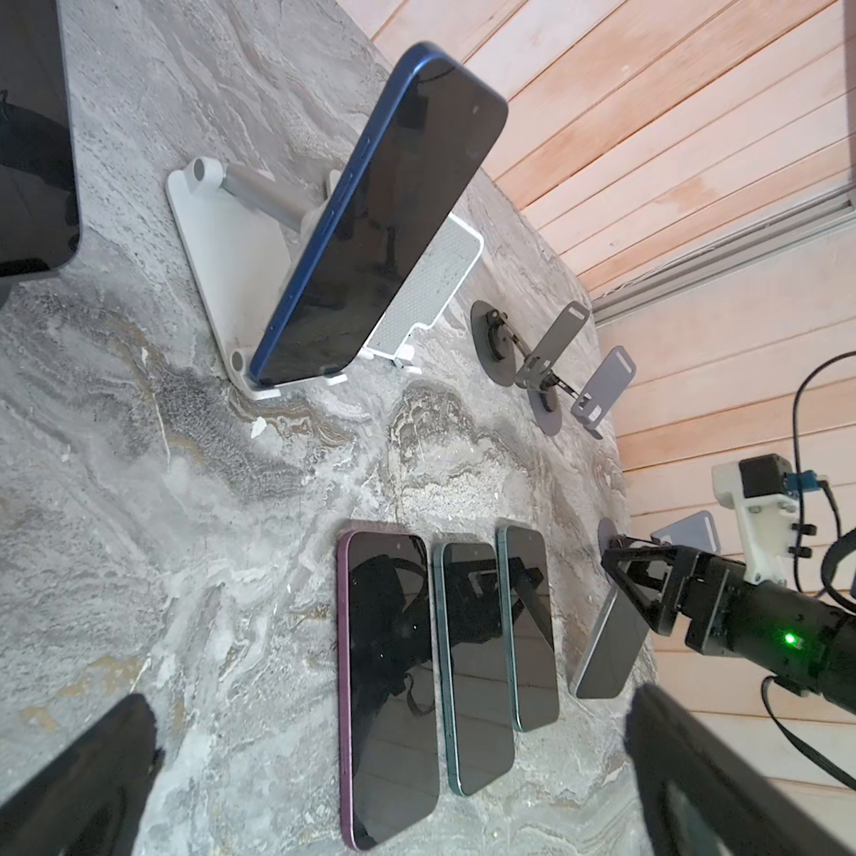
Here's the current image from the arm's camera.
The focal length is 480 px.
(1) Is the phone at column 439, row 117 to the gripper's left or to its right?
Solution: right
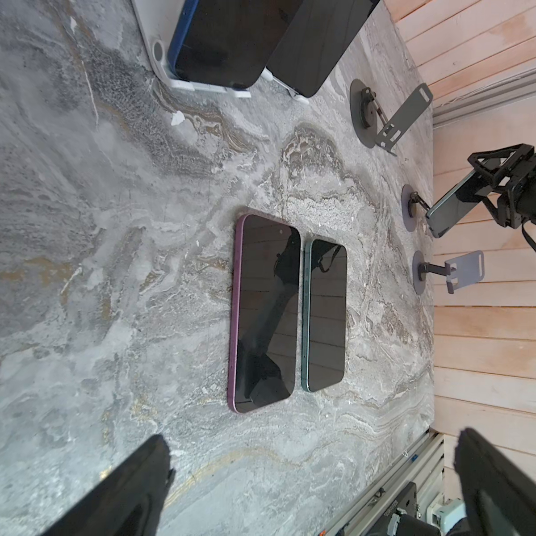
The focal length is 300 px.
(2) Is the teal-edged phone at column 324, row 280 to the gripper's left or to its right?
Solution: right
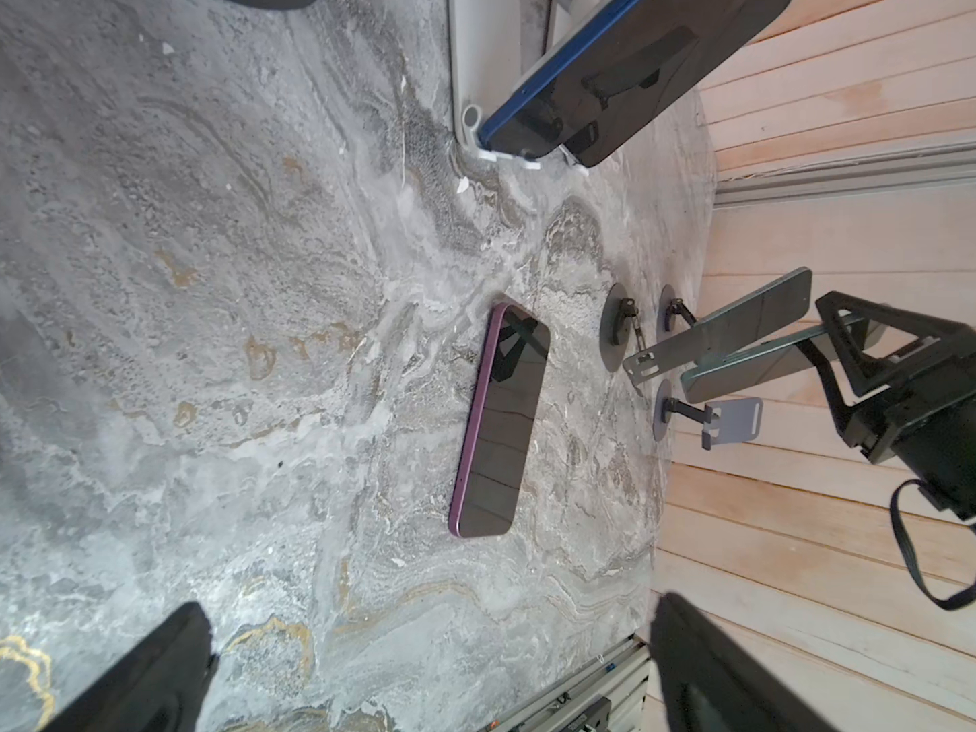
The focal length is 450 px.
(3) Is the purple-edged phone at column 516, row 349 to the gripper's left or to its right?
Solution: right
